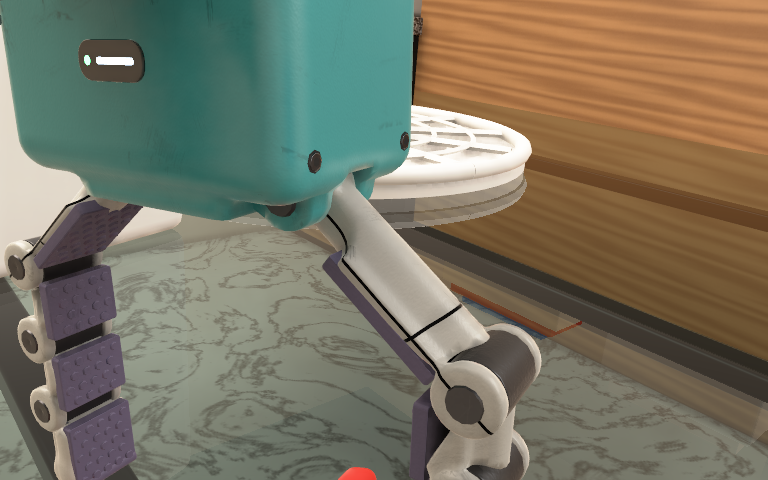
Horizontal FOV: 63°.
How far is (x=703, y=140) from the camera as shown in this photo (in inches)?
62.25

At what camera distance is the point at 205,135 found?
4.54 inches

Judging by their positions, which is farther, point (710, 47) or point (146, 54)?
point (710, 47)

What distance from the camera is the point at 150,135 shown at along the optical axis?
12.3 cm

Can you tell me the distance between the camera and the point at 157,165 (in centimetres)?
12.4

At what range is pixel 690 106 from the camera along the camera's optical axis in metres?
1.592

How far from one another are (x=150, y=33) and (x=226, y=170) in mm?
29

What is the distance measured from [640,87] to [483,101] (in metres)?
0.546

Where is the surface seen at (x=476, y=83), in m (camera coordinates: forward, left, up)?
(2.106, -0.309, 0.522)

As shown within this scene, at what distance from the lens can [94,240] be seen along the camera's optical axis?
0.616 ft

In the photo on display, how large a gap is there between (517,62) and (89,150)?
6.463ft

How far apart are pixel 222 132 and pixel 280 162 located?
0.012 meters

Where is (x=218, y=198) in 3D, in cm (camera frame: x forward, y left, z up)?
(12.3, 3.2, 0.8)

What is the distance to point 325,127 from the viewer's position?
0.116 m

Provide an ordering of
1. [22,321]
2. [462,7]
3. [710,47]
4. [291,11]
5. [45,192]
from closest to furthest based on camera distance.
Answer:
[291,11] → [22,321] → [45,192] → [710,47] → [462,7]

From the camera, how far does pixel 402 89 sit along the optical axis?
5.46 inches

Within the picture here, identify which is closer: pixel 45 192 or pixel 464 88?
pixel 45 192

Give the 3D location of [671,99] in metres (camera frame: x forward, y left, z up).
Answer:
(1.625, -0.740, 0.362)

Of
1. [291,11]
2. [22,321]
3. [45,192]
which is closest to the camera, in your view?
[291,11]

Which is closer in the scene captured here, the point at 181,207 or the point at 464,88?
the point at 181,207

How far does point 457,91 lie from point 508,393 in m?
2.141

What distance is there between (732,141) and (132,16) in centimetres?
168.2

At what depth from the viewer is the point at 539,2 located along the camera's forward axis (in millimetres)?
1875
